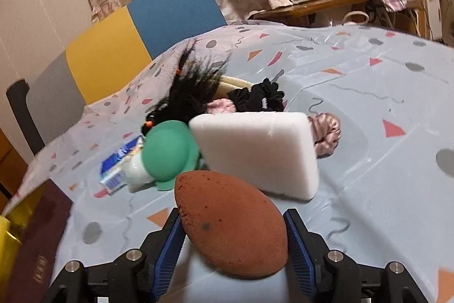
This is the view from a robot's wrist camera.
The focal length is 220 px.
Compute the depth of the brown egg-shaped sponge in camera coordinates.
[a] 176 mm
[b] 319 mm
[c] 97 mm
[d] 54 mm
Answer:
[c]
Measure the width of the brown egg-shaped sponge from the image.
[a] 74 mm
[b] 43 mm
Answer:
[b]
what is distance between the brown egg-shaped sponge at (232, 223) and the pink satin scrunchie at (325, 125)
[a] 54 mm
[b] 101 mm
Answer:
[b]
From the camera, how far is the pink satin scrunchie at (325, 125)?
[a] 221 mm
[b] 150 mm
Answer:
[b]
